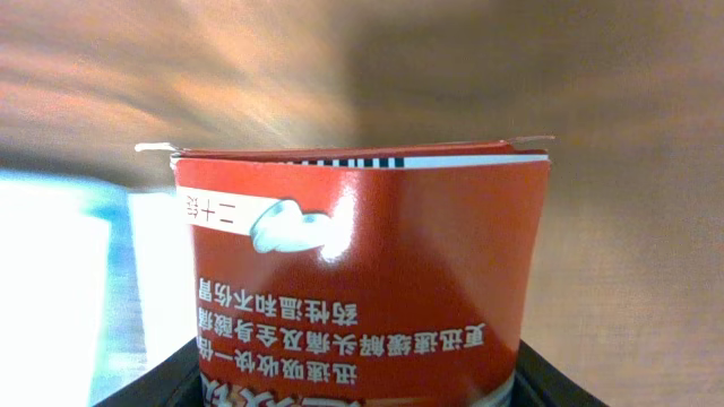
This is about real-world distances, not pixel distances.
What's the spatial distance between pixel (355, 133) and pixel (491, 236)?
About 0.131 meters.
farther from camera: pixel (491, 236) or pixel (101, 101)?
Pixel (101, 101).
Could you tell me how far apart pixel (101, 101) and pixel (690, 178) really are?
About 0.295 meters.
